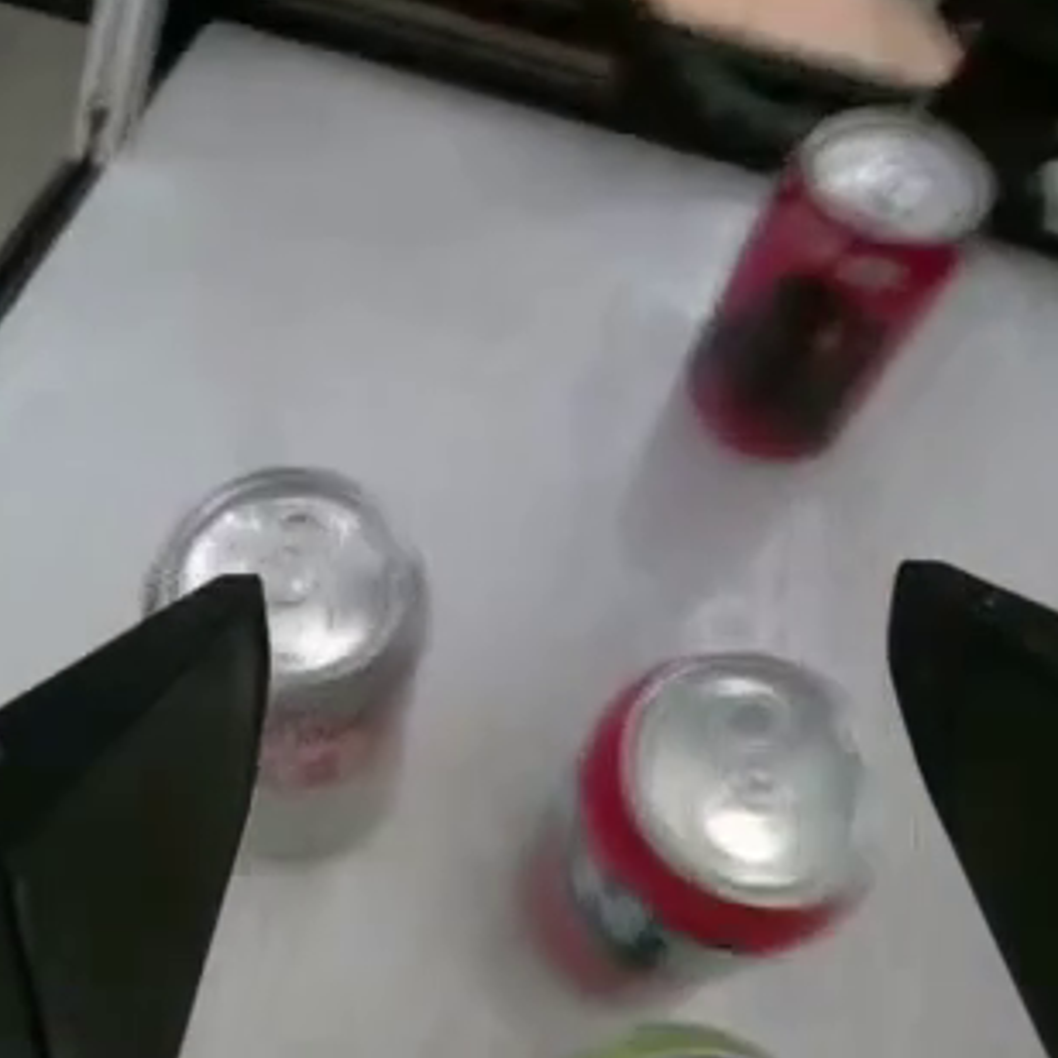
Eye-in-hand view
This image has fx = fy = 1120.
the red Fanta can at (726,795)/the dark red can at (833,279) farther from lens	dark red can
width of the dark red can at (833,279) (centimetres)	5.8
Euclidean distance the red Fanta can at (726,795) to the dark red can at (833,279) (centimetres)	17.4
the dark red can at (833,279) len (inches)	5.1
